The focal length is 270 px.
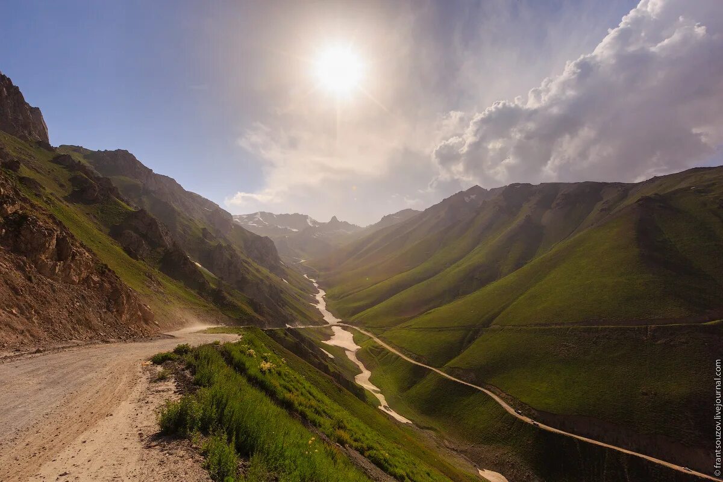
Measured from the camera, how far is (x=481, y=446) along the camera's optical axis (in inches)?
2625

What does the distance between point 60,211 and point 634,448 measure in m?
138

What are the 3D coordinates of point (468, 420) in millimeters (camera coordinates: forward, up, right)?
(75000, -49119, 29208)

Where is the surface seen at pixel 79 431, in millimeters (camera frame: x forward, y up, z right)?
(10258, -7123, -10522)

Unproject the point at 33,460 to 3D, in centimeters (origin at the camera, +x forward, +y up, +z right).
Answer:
(836, -669, -999)

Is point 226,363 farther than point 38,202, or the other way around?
point 38,202

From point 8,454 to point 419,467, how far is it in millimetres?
29345

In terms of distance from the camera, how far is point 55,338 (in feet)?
92.2

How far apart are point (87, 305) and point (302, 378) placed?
31295 millimetres

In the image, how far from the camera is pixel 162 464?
8125 mm

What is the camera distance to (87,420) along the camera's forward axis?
11266 millimetres

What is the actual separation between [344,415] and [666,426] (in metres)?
77.6

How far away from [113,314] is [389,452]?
4283 cm

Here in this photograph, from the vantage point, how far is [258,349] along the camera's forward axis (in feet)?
93.6

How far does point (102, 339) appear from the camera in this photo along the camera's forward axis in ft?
106

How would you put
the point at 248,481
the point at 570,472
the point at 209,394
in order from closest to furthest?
the point at 248,481 < the point at 209,394 < the point at 570,472

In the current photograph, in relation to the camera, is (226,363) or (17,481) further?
(226,363)

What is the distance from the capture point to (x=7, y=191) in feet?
124

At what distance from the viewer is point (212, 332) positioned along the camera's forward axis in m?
48.6

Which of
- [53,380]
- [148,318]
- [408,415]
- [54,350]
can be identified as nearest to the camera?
[53,380]

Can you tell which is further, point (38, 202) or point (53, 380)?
point (38, 202)

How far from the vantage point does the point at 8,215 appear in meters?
34.7

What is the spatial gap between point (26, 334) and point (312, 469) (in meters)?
33.3
